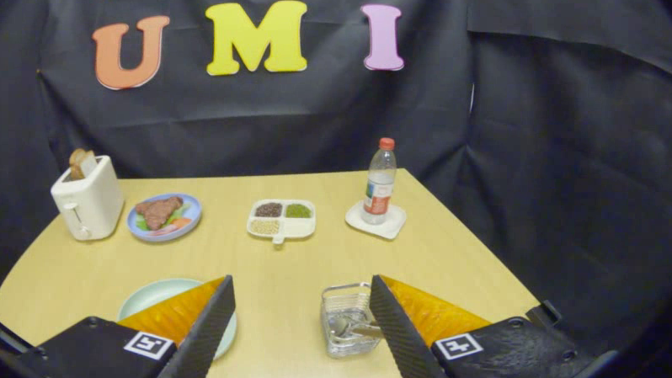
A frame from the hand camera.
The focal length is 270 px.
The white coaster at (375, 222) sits 63.2 cm from the camera.
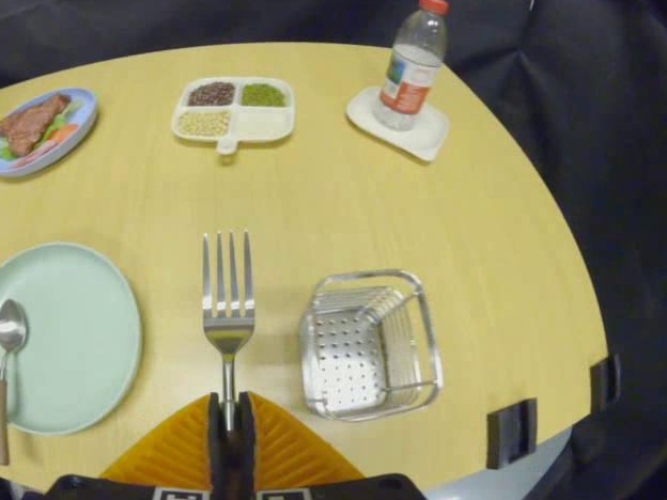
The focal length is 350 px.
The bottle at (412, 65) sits 35.0 cm from the camera.
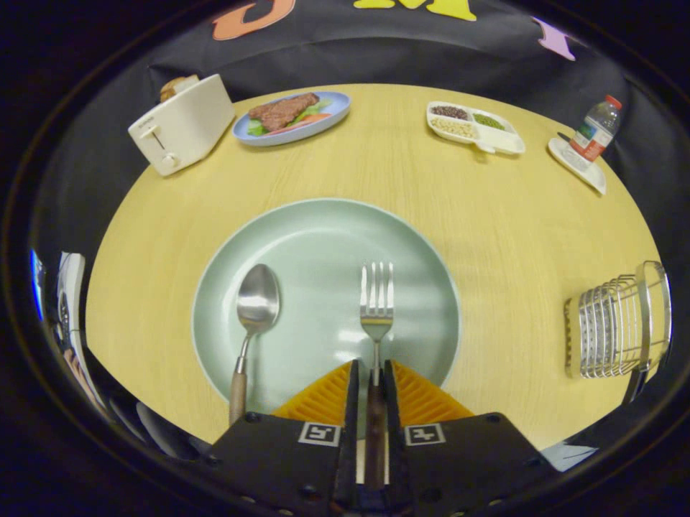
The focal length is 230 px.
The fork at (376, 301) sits 16.4 cm from the camera.
